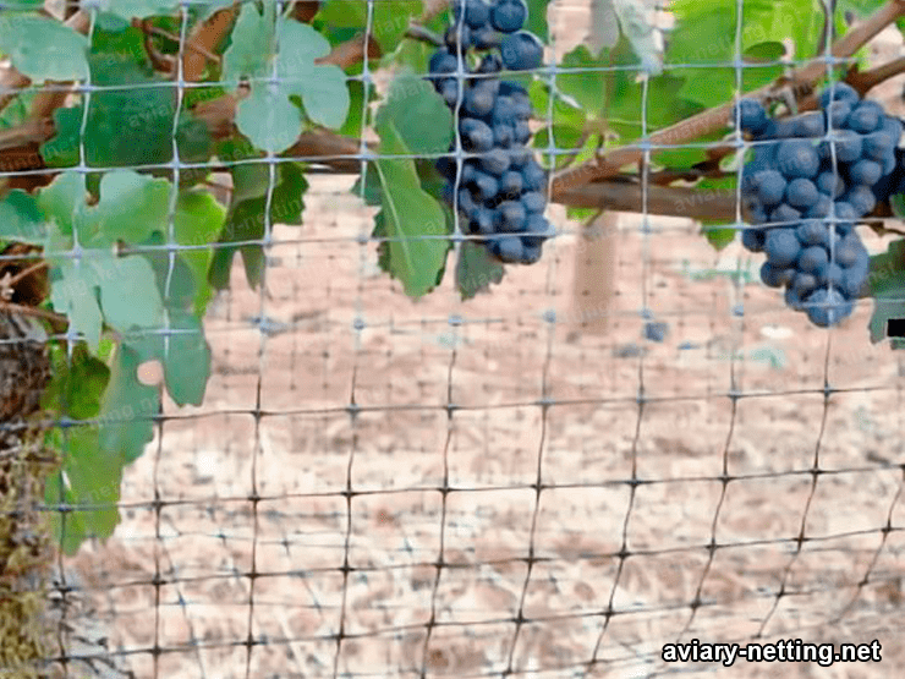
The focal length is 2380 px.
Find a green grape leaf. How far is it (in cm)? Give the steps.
Pixel: (102, 453)
Opposite edges: (64, 551), (136, 352)
Apparent size = sqrt((136 - 64)^2 + (551 - 352)^2) = 212 px
Physical size: about 11.6 cm
Distance = focal length * physical size / apparent size = 2380 * 11.6 / 212 = 130.2 cm
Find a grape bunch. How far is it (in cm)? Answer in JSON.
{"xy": [492, 127], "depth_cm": 124.6}
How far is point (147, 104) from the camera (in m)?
1.257
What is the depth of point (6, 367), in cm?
135.5
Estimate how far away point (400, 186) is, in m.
1.232
